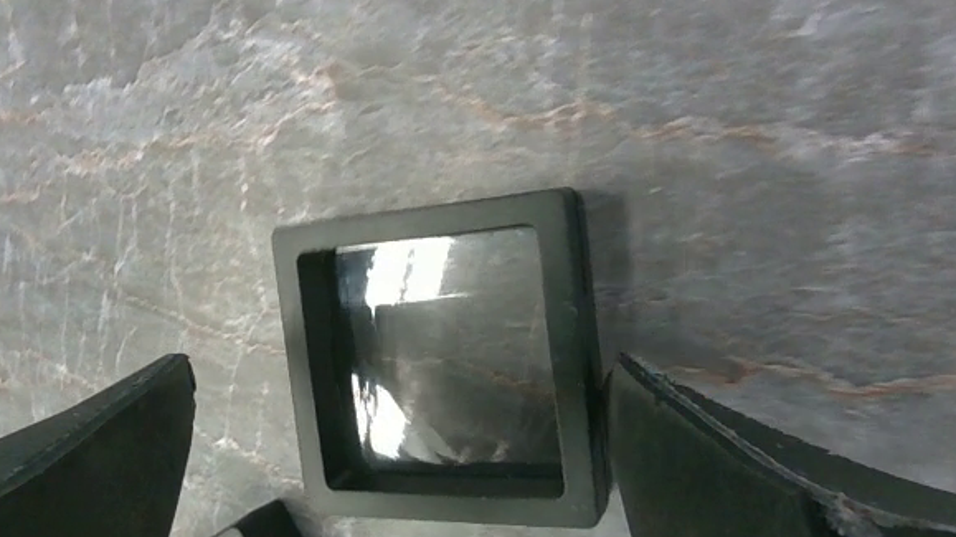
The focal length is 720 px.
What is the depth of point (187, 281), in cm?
20.7
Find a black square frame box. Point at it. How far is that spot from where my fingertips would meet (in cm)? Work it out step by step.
Where the fingertips would meet: pixel (396, 367), depth ≈ 15.0 cm
Black square frame box: pixel (487, 494), depth ≈ 15.6 cm
Forward = object depth − fingertip depth = 15.6 − 15.0 = 0.6 cm
Right of the fingertips ≈ 2.0 cm
Down from the fingertips ≈ 2.9 cm
Total distance = √(forward² + right² + down²) = √(0.6² + 2.0² + 2.9²) = 3.6 cm
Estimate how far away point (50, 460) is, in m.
0.090
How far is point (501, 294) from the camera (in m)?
0.165
